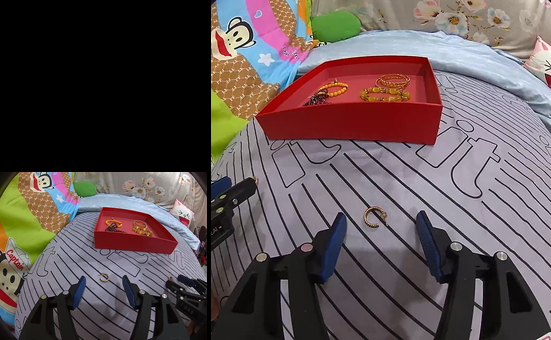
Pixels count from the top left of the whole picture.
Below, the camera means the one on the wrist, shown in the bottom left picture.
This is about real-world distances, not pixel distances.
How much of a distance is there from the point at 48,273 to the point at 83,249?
0.337 feet

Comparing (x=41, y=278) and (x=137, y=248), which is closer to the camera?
(x=41, y=278)

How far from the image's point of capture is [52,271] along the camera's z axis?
5.64 inches

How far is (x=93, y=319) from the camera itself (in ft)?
0.302

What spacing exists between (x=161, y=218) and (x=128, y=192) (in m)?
0.799

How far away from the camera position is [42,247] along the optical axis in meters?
0.213

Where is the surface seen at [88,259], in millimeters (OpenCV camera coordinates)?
(-32, 8, 171)

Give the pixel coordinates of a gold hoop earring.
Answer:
[104,277]

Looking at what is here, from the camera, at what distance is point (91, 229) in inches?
10.19

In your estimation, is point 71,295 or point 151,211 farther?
point 151,211

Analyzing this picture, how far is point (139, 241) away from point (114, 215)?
0.785 ft

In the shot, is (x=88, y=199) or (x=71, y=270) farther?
(x=88, y=199)

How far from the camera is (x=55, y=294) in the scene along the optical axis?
0.368 feet

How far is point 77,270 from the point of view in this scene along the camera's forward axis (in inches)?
5.94

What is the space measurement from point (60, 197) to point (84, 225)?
27.4cm

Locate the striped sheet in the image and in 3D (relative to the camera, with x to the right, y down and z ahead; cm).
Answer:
[77, 262], at (-5.5, 1.4, 16.4)

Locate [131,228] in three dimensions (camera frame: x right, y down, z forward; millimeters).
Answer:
(107, -103, 277)

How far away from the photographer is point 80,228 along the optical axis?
0.263 meters

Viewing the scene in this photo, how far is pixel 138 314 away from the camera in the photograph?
48 millimetres
